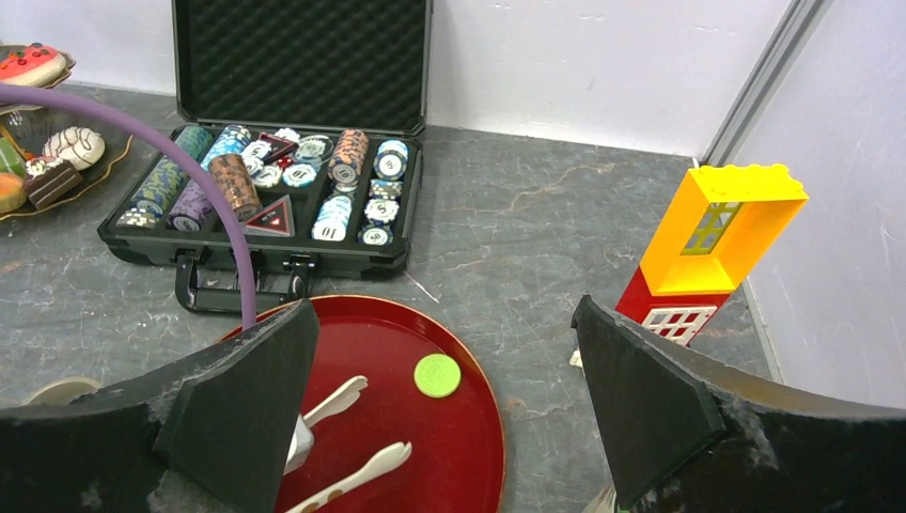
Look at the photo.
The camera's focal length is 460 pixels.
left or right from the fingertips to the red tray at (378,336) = left
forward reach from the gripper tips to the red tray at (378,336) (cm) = 15.5
